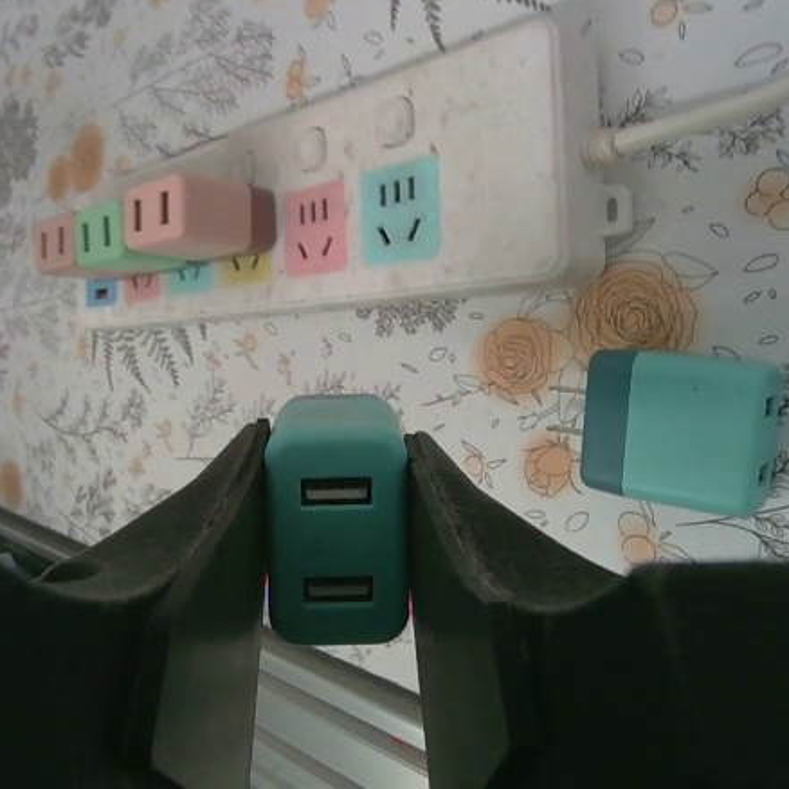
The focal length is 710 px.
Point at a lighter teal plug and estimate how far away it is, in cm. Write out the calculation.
Location: (678, 435)
Edge pixels: (673, 505), (689, 356)
Size in the image = sqrt((689 - 673)**2 + (505 - 356)**2) = 150 px
Real size ~ 4.0 cm
Distance = focal length * real size / size in the image = 710 * 4.0 / 150 = 18.9 cm
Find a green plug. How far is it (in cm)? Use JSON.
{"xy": [112, 231], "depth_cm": 28.7}
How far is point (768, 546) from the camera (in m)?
0.196
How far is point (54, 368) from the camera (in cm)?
49.7
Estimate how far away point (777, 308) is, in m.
0.193
